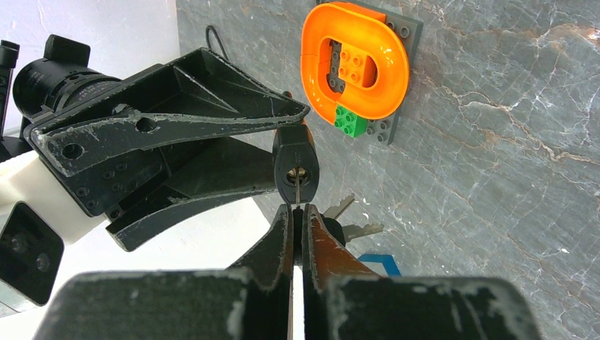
**Estimate the camera's range to the point at x=169, y=87. Measure in inches.**
7.0 inches

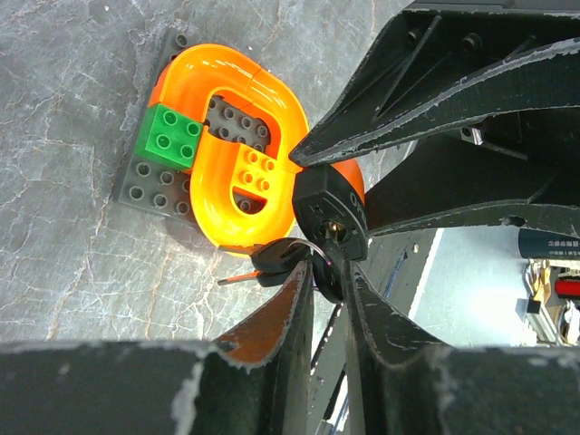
**Estimate the camera's range to the point at x=225, y=64. Measure in inches.**
11.2 inches

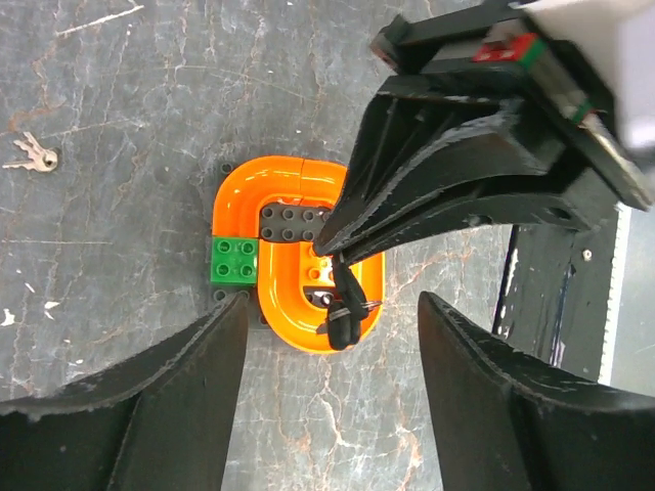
**Estimate the camera's range to the point at x=217, y=93. Measure in inches.**
14.1 inches

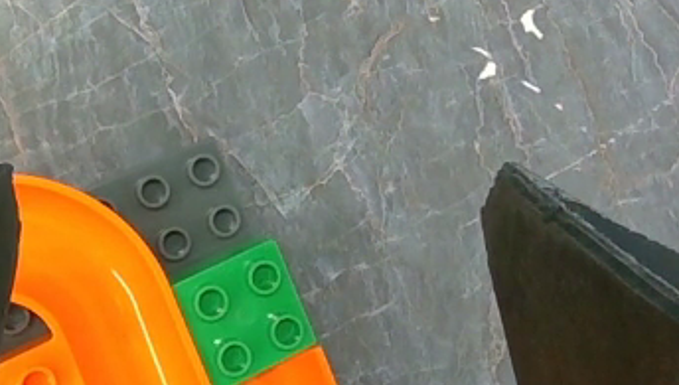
**Estimate the camera's range to the point at x=537, y=170. Measure in inches.**
12.0 inches

